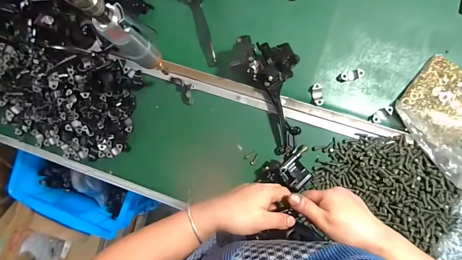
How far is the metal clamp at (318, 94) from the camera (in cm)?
54.2
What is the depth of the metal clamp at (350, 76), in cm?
53.6
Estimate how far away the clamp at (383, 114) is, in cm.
52.9
